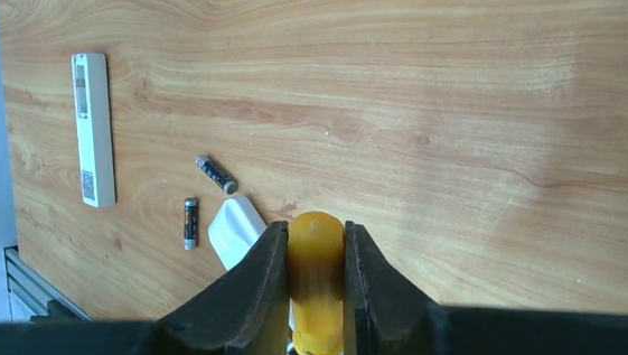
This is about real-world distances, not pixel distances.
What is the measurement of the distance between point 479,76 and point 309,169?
11.9cm

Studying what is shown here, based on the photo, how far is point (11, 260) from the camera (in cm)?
76.7

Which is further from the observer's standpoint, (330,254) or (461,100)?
(461,100)

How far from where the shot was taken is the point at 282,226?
135mm

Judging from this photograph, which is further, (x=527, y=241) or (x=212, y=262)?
(x=212, y=262)

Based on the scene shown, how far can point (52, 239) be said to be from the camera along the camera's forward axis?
2.075ft

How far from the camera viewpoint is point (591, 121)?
0.190m

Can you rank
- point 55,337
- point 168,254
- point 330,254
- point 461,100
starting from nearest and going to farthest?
point 55,337
point 330,254
point 461,100
point 168,254

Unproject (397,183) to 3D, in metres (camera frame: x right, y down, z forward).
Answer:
(0.045, 0.003, 0.255)

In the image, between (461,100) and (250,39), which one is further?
(250,39)

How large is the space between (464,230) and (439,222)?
0.013 metres

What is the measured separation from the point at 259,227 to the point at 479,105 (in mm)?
167

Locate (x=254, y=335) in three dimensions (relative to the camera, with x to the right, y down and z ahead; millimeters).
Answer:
(-8, 21, 65)

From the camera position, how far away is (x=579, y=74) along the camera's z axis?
7.49 inches

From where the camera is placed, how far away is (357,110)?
0.875ft

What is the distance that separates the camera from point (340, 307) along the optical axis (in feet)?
0.449

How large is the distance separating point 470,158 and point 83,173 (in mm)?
400

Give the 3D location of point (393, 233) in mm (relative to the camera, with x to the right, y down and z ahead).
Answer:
(43, 30, 261)

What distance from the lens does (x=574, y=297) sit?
7.96 inches

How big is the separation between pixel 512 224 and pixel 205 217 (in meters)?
0.241

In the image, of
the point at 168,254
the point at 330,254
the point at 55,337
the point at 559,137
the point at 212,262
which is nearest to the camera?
the point at 55,337

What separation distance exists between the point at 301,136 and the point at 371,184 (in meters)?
0.059

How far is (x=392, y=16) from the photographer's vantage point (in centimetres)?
24.4
